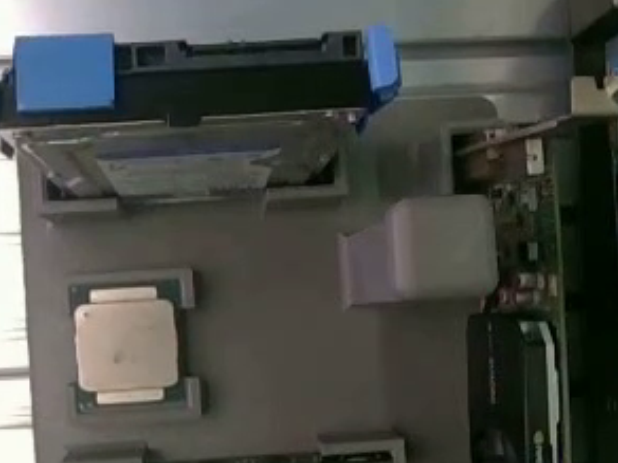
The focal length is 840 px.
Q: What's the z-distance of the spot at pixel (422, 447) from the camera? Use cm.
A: The spot at pixel (422, 447) sits about 37.1 cm away.
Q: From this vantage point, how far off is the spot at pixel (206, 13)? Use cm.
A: Around 38.8 cm.
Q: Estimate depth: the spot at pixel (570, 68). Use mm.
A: 406 mm or so.
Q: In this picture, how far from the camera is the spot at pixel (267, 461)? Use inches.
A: Approximately 14.1 in.
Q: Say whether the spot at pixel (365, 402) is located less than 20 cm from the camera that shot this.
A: No.
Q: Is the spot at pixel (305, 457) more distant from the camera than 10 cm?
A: Yes.
